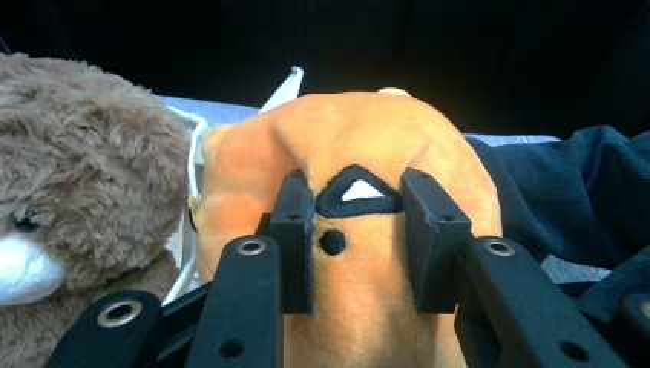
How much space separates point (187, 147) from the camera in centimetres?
17.8

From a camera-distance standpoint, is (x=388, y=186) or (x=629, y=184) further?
(x=629, y=184)

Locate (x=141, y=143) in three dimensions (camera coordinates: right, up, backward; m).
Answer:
(-0.089, 0.020, -0.162)

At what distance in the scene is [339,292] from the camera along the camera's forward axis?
0.09 m

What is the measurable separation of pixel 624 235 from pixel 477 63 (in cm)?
95.8

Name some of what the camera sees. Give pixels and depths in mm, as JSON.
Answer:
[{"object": "orange plush", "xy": [361, 144], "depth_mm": 109}, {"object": "teddy bear", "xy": [85, 154], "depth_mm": 151}, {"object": "dark sleeve", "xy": [566, 190], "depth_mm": 358}]

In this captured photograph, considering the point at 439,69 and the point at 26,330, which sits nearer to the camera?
the point at 26,330

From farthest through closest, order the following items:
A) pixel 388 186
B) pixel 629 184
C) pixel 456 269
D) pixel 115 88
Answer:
pixel 629 184
pixel 115 88
pixel 388 186
pixel 456 269

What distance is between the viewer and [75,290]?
180 millimetres

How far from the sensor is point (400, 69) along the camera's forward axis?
1.21 metres

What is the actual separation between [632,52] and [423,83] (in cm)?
66.1

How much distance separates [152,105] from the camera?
16.7cm

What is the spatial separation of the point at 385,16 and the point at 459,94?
403mm

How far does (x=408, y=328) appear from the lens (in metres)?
0.09

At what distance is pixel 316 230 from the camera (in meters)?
0.09

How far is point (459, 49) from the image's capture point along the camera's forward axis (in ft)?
3.73

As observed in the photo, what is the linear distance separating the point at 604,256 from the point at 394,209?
0.41 m

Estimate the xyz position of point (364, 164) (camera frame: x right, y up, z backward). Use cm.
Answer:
(1.2, 0.6, -10.5)
